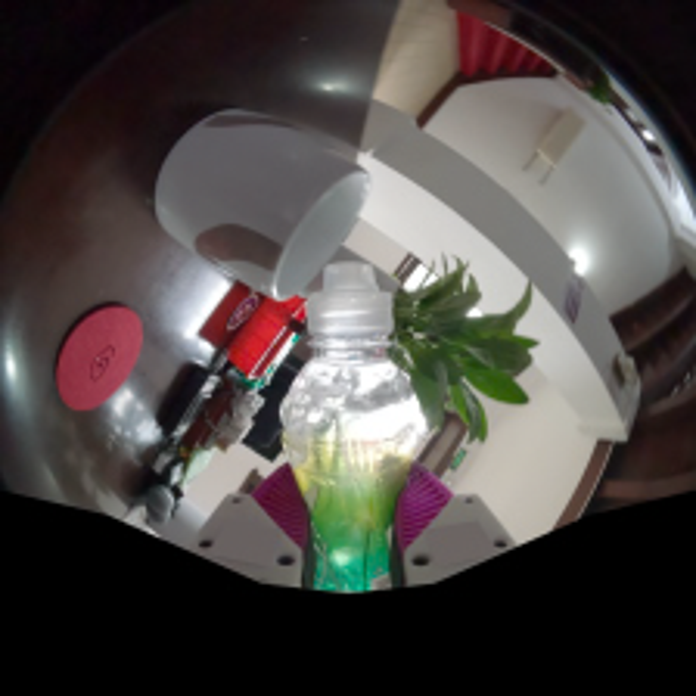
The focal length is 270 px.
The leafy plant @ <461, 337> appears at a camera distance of 0.471 m.
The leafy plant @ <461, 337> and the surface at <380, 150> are 0.937 m apart.
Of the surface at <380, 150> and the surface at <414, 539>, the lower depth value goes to the surface at <414, 539>.
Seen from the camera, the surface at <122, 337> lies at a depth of 0.137 m.
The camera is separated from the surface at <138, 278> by 0.127 m.
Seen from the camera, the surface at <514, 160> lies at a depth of 1.748 m.
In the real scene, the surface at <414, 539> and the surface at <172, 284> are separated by 0.214 m, point to point.
